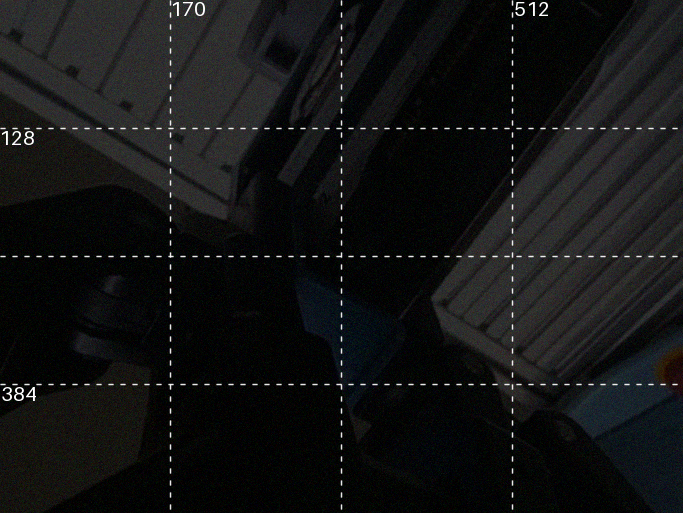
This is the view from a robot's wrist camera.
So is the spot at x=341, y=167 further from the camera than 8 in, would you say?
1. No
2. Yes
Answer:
1. No
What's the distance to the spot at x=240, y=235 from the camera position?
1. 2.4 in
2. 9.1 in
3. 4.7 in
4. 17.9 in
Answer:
3. 4.7 in
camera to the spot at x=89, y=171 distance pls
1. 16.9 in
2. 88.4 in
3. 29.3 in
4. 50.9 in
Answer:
4. 50.9 in
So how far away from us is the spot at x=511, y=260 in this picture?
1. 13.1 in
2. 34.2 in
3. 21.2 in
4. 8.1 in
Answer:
3. 21.2 in
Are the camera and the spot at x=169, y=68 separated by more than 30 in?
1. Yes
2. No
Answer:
2. No
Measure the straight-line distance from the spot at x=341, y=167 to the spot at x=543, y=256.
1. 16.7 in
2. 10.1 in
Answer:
1. 16.7 in
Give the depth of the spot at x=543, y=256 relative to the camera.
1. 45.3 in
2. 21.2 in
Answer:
2. 21.2 in
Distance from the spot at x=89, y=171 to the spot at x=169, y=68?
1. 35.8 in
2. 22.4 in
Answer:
1. 35.8 in
